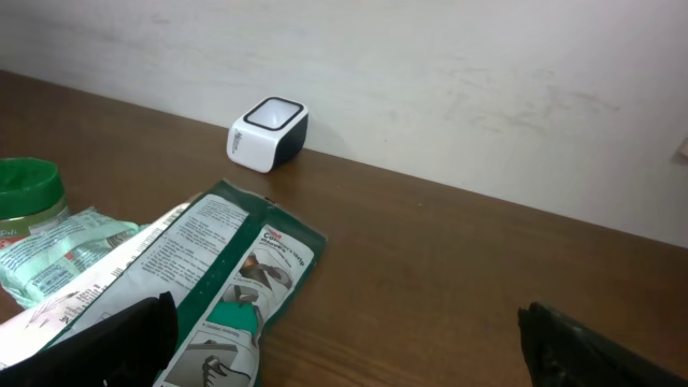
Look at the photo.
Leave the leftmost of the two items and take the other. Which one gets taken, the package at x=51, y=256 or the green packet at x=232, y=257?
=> the green packet
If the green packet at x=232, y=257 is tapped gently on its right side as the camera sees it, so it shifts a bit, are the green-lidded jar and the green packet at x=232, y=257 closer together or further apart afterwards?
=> closer together
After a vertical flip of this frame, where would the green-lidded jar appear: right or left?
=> left
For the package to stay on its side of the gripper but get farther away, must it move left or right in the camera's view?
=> left
